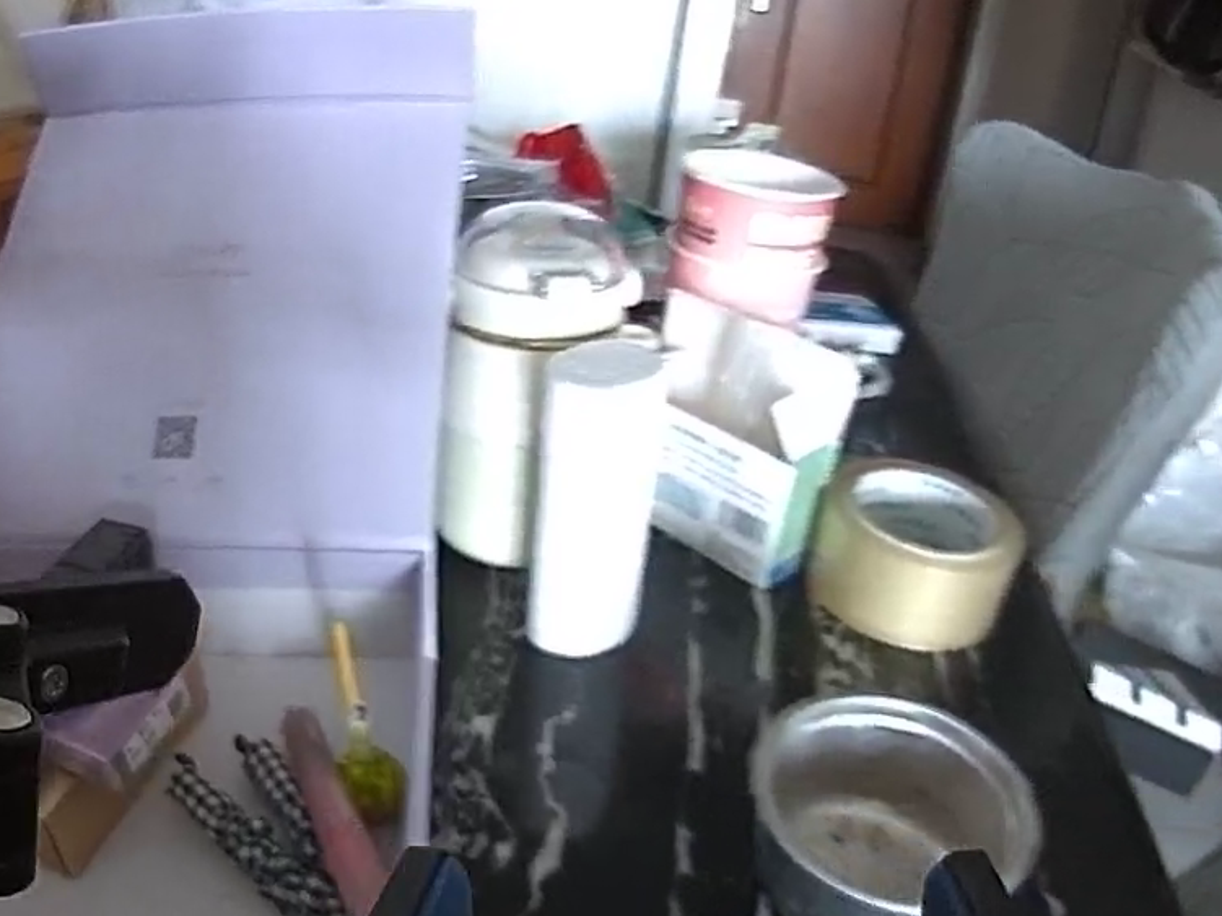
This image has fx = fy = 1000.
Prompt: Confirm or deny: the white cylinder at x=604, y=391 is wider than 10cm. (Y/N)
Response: N

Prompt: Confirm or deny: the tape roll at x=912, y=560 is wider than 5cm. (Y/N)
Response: Y

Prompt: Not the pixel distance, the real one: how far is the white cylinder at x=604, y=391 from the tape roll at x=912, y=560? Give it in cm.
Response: 16.9

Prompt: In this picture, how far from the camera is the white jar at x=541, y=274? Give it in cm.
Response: 38.4

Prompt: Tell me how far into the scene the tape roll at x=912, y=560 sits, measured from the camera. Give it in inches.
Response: 17.7

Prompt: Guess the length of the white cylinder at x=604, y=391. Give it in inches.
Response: 5.4

